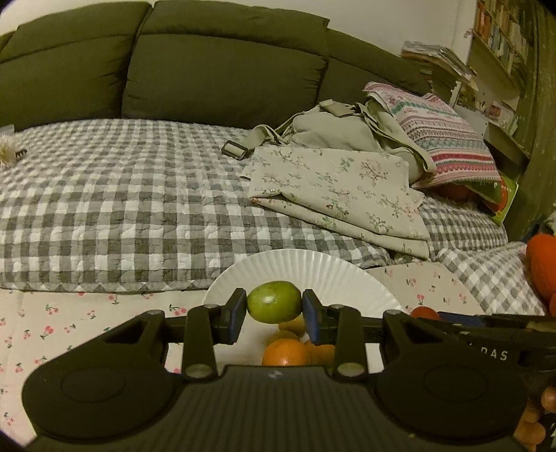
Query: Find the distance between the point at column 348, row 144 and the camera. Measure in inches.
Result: Maybe 20.2 in.
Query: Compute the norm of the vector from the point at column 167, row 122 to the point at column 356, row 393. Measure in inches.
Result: Around 26.7 in.
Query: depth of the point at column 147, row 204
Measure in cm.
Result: It's about 27.0 cm away.
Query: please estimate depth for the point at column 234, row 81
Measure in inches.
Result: Somewhere near 23.9 in.
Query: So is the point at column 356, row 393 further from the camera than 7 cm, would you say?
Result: no
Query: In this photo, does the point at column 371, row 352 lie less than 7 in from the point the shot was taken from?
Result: no
